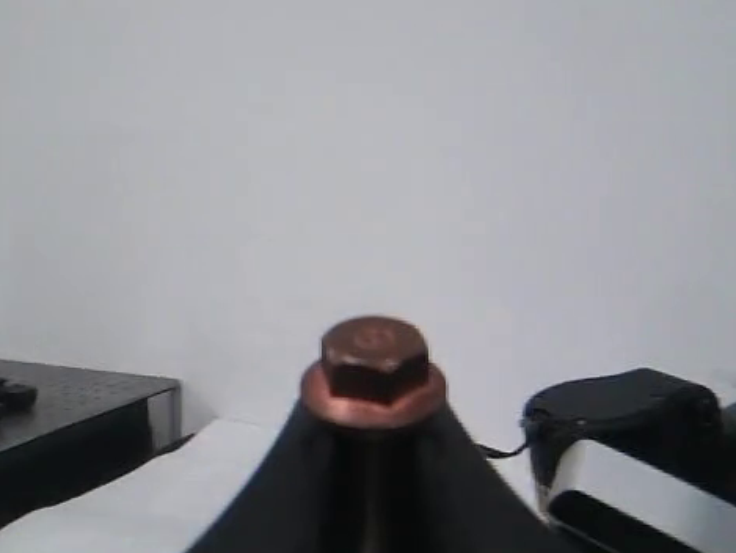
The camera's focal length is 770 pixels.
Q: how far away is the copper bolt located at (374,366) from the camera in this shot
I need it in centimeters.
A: 9.4cm
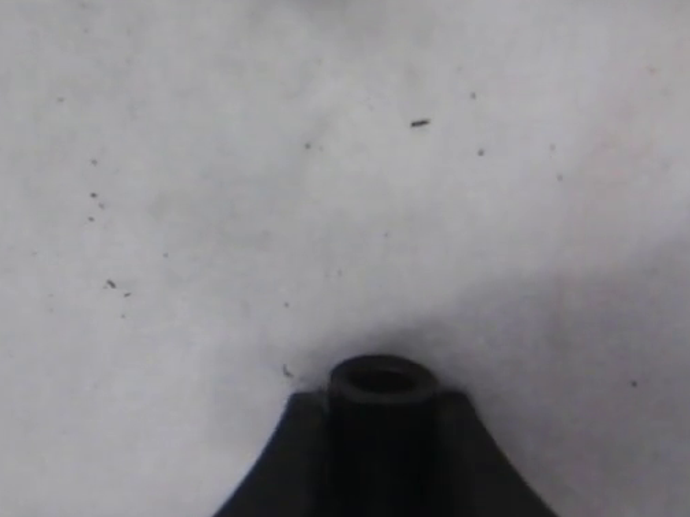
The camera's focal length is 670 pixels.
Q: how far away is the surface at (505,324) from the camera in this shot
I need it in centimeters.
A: 10.3cm
